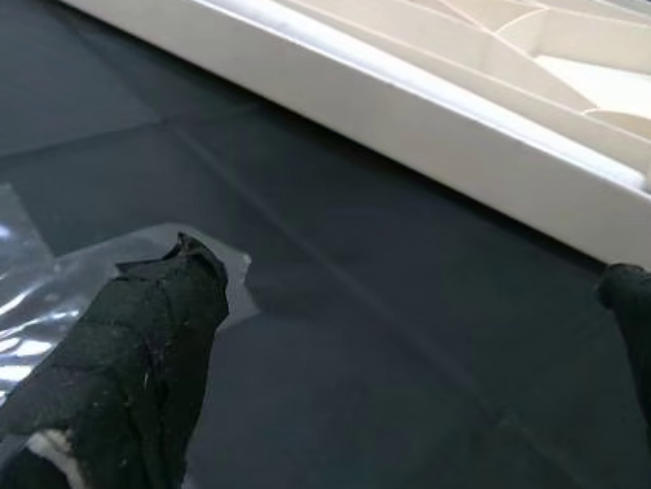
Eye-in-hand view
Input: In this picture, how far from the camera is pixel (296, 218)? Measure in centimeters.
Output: Approx. 23.0 centimeters.
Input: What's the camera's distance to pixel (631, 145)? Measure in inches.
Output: Approx. 9.3 inches.
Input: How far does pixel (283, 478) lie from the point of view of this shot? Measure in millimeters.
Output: Approx. 148 millimeters.
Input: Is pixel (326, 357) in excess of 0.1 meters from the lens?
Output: Yep.
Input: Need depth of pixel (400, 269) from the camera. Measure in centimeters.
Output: Approx. 21.4 centimeters.
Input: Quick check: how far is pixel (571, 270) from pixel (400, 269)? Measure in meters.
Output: Approx. 0.064 meters.
